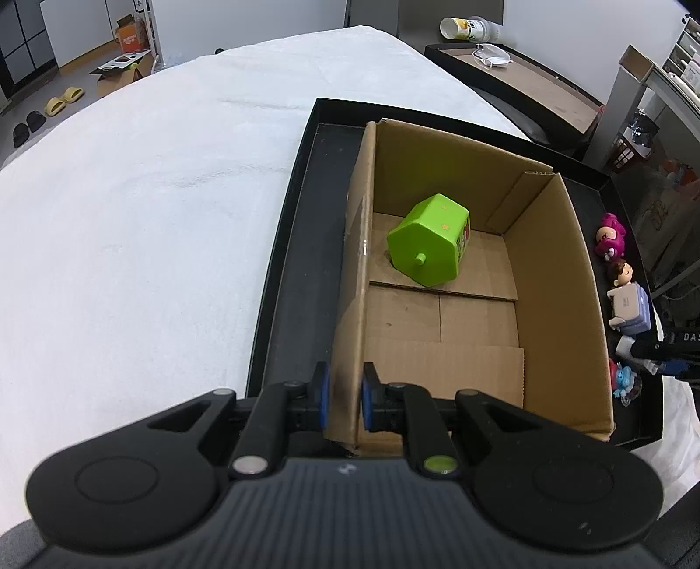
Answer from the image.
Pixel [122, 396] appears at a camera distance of 19.2 centimetres.
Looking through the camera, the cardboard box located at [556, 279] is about 19.6 centimetres away.
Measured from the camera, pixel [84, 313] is 21.5 centimetres away.
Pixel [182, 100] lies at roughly 35.1 centimetres from the camera.
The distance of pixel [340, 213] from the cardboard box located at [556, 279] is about 18.2 centimetres.
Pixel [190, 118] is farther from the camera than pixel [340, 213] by 5.9 centimetres.
